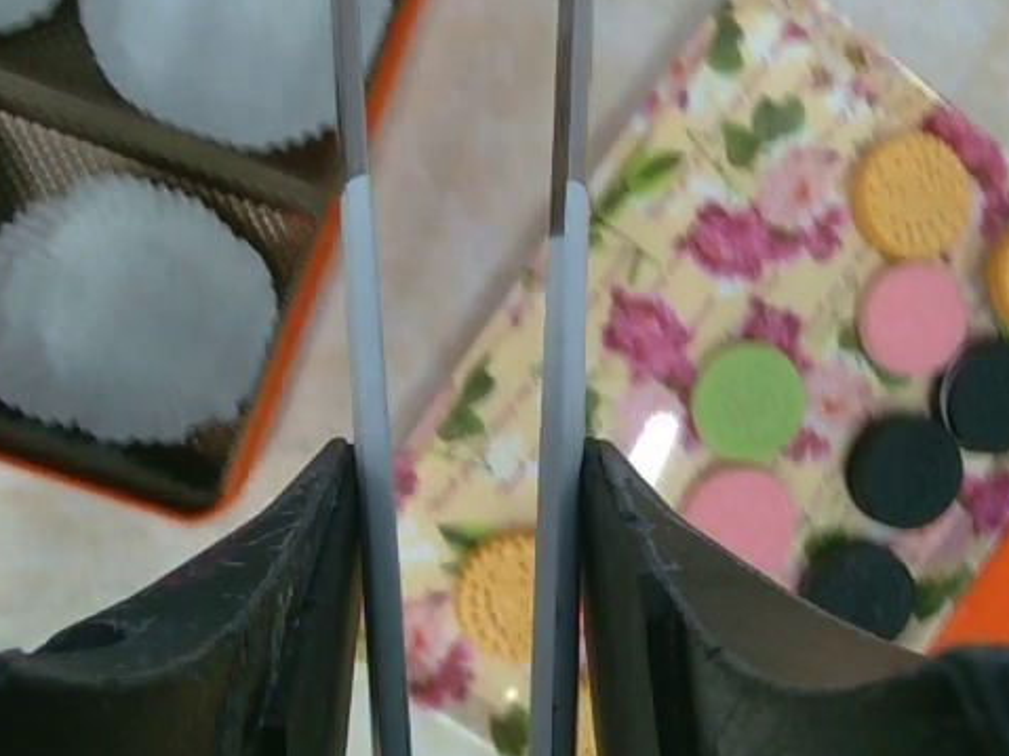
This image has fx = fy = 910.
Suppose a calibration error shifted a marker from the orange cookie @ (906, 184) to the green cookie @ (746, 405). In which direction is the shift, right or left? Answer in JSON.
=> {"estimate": "left"}
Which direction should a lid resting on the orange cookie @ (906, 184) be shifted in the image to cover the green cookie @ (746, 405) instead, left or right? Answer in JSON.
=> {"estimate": "left"}
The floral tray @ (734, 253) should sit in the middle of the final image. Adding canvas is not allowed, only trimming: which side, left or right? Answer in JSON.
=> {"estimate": "left"}
